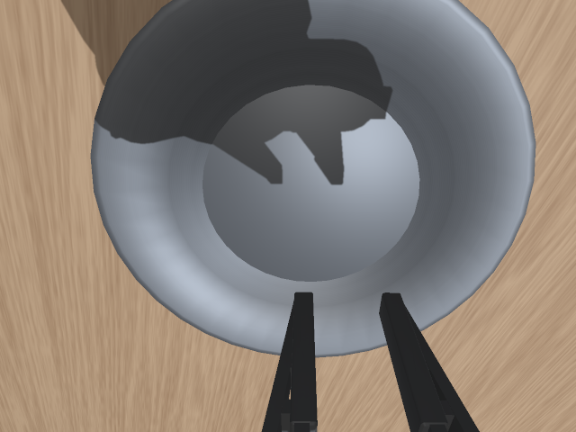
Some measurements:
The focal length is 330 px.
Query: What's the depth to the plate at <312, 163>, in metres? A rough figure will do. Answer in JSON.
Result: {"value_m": 0.16}
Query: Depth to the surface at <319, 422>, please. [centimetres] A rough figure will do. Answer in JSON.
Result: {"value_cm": 27}
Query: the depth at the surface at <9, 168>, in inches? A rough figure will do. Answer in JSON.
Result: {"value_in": 7}
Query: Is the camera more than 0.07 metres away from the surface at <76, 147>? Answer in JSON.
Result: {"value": true}
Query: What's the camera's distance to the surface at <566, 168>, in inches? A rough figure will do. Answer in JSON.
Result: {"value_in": 6}
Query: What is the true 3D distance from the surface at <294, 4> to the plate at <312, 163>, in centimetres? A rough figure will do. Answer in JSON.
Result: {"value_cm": 6}
